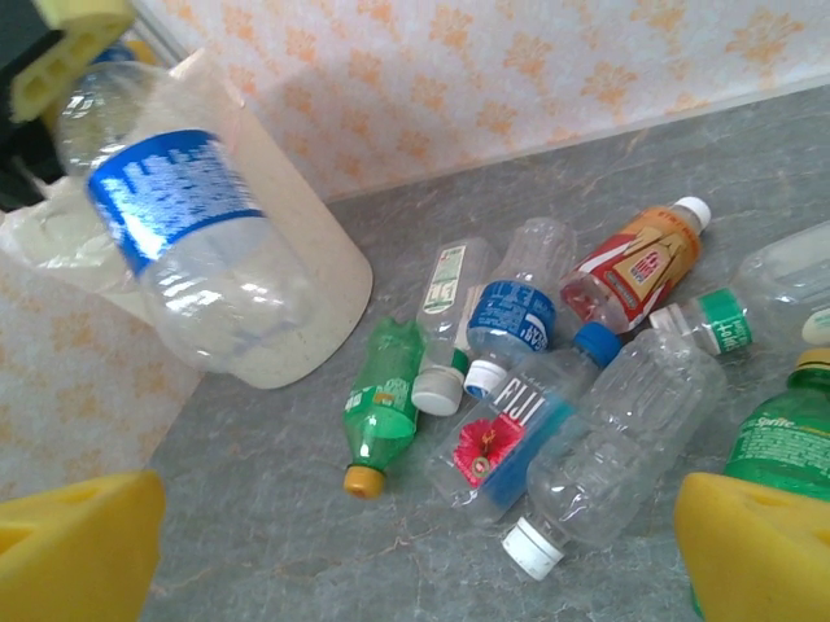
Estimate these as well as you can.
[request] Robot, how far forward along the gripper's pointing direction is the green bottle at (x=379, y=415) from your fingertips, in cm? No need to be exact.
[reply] 26 cm
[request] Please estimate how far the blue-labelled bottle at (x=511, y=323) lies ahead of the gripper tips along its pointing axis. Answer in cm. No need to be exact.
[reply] 27 cm
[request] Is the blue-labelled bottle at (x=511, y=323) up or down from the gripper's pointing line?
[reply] down
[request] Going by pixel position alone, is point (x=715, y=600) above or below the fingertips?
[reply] below
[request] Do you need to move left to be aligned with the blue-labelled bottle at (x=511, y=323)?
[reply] no
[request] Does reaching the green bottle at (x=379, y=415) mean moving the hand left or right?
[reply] left
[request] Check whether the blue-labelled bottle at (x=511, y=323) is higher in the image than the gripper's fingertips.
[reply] yes
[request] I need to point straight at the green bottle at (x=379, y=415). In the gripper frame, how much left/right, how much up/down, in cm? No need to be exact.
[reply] 3 cm to the left and 18 cm down
